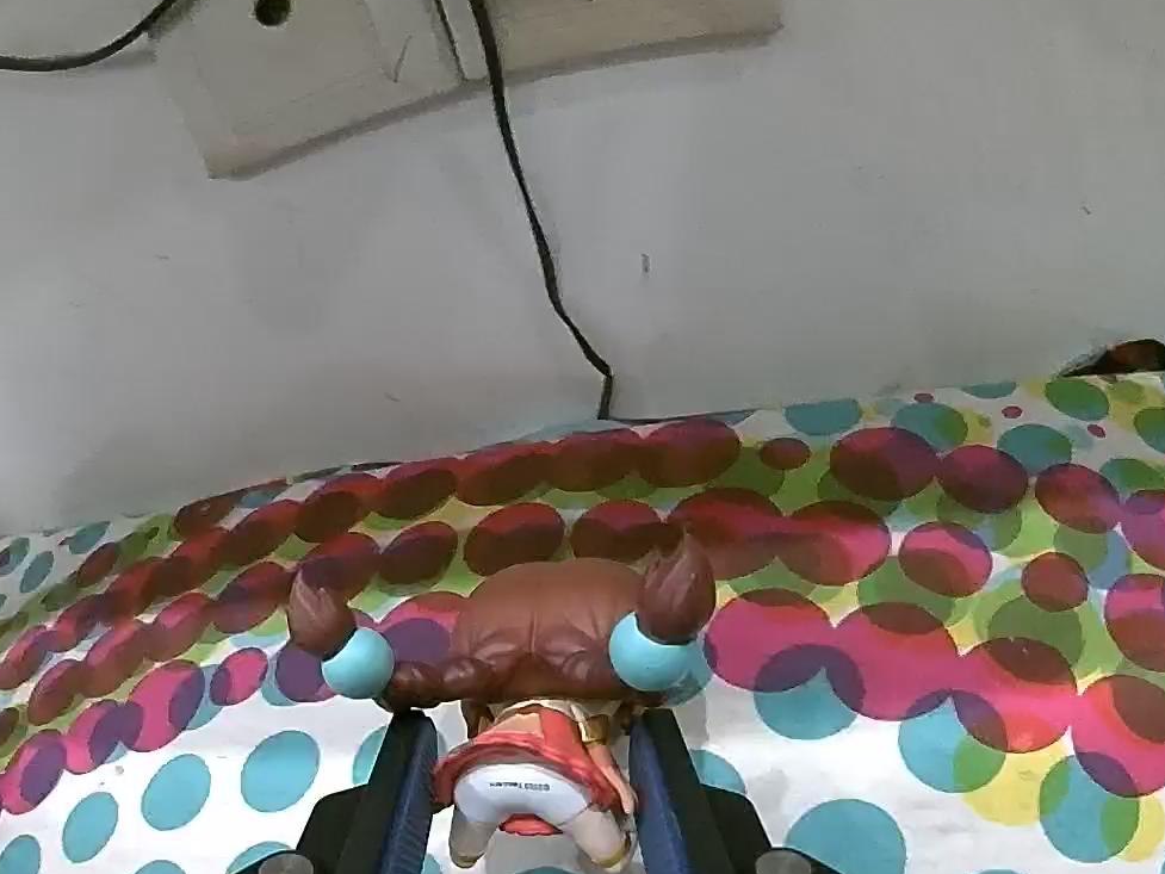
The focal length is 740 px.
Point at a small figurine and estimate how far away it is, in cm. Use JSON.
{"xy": [557, 651], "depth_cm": 10.4}
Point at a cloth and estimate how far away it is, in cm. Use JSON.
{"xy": [1127, 657], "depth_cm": 12.4}
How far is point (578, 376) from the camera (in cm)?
23.1
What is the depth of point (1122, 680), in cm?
12.1
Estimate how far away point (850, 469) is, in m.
0.191
